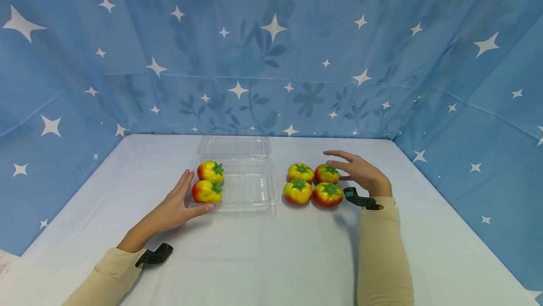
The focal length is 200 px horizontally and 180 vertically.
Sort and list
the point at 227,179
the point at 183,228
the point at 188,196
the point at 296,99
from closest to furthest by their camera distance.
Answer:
the point at 183,228 < the point at 188,196 < the point at 227,179 < the point at 296,99

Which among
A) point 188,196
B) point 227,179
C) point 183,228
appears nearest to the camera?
point 183,228

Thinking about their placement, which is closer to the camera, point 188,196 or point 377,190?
point 377,190

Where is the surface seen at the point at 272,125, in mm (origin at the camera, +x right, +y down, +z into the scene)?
(16, -112, 727)

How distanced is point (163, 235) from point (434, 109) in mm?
860

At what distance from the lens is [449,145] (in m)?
0.573

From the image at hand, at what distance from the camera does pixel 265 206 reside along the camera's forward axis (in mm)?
517

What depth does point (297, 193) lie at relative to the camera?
1.617 feet

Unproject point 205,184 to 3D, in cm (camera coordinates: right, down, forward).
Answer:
(-14.6, 8.1, 46.8)

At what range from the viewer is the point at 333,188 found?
50.2 centimetres

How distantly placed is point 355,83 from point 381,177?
0.356 meters

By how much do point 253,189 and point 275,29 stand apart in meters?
0.468

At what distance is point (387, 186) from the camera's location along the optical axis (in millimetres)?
418

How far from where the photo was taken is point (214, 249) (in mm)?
424

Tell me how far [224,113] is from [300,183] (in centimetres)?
37.2

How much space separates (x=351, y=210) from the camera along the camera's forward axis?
0.522 metres

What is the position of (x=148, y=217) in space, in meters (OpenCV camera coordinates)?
(-0.236, 0.141, 0.396)

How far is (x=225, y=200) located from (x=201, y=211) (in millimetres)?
107

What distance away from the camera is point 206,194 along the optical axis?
1.493 feet

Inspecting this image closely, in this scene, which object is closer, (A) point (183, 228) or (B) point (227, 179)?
(A) point (183, 228)

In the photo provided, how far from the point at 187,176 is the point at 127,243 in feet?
0.617

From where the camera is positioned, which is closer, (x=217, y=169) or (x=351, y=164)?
(x=351, y=164)

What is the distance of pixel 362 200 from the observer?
0.418 m
